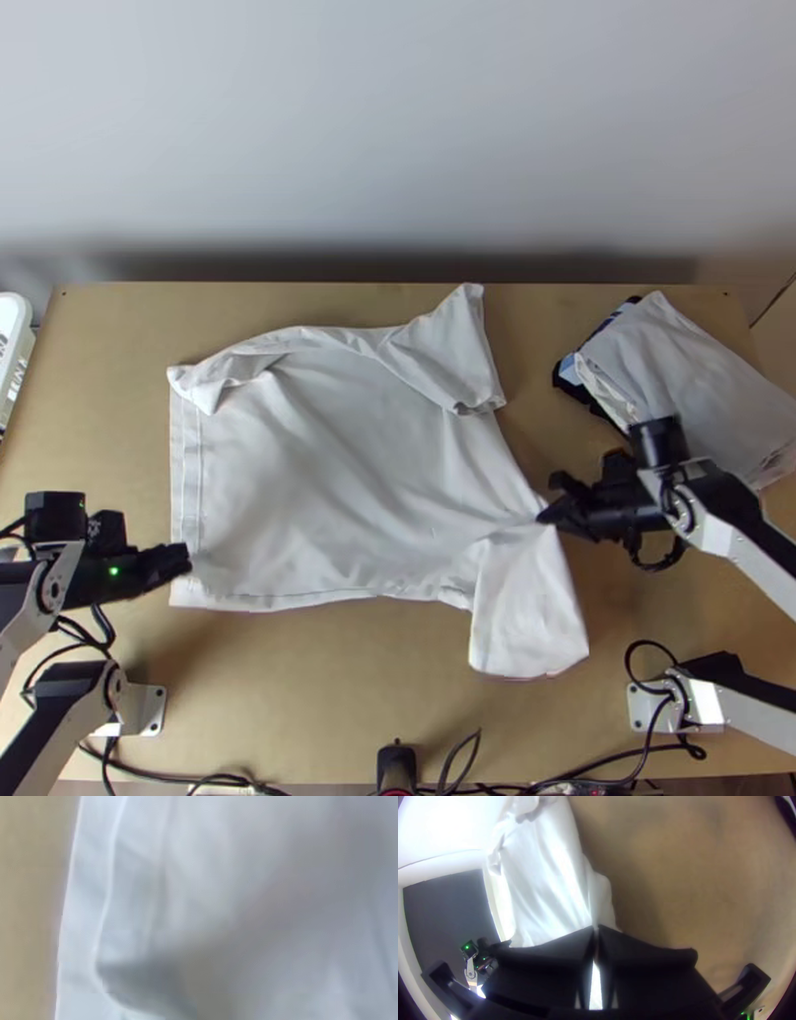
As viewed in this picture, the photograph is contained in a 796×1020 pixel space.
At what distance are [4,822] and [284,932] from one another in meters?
0.154

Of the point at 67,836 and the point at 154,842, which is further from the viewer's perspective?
the point at 154,842

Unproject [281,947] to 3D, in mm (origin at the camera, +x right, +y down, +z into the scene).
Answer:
(47, 22, 189)

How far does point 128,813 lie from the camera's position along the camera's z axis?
148mm

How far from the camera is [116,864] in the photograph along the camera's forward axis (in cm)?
14.1

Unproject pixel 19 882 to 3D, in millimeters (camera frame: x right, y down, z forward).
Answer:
(-68, -11, 117)

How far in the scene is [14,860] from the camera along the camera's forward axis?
11.7 centimetres

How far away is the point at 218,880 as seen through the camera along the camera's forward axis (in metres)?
0.170

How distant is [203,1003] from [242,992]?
0.080 ft

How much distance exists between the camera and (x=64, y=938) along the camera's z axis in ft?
0.410

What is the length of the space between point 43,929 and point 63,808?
5.2 centimetres

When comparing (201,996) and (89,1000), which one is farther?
(201,996)

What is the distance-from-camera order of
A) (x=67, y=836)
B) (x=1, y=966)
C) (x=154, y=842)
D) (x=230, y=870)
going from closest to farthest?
(x=1, y=966)
(x=67, y=836)
(x=154, y=842)
(x=230, y=870)

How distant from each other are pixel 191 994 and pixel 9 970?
0.082 metres

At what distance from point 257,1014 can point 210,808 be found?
0.367 ft

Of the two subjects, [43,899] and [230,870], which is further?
[230,870]

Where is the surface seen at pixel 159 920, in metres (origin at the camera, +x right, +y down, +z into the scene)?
(-0.017, 0.006, 0.149)

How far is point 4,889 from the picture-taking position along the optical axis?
0.373ft

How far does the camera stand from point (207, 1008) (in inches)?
6.21

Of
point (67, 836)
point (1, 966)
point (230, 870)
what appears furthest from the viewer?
point (230, 870)

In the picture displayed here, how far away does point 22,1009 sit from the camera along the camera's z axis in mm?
111

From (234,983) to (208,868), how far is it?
5.9 centimetres

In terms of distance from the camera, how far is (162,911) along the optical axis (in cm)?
15.0
